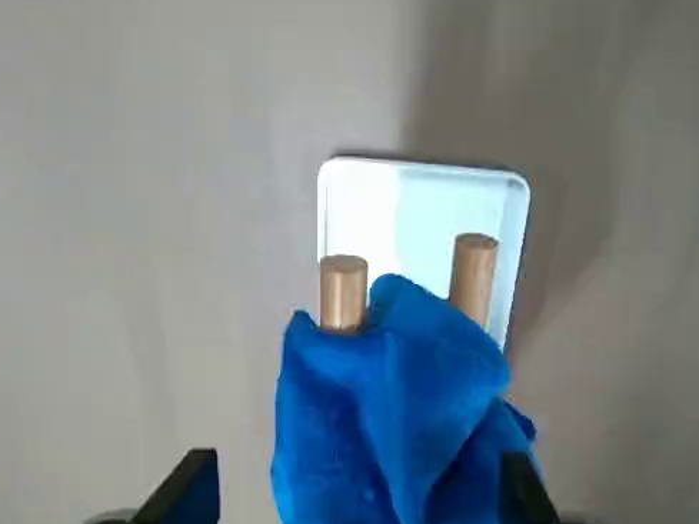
[request] Depth to the surface at (456, 460), please. Answer in metres. A rough figure will do.
[reply] 0.16 m
[request] Is it the case that the surface at (479, 331) is closer to the camera than the surface at (215, 336)?
[reply] yes
[request] Depth-wise, which is further back, the surface at (309, 379) or the surface at (553, 346)?
[reply] the surface at (553, 346)
[request] If you stretched a string from the surface at (456, 460) straight to the surface at (563, 363), how long would it be (metres)? A rough figure will do.
[reply] 0.18 m
[request] So how far away from us is the surface at (563, 363) in this picture (metres)? A rough figure will do.
[reply] 0.31 m
[request] Work out how far the surface at (671, 281) is from the camera's viewpoint. Answer in metres. A rough figure will do.
[reply] 0.28 m
[request] What's the straight distance from the surface at (215, 336) over to the surface at (309, 379) (metres)? A rough figure will do.
[reply] 0.19 m
[request] Taking depth into account, what's the distance between the surface at (553, 346) and the surface at (671, 281) (metres)? A rough figure will do.
[reply] 0.07 m
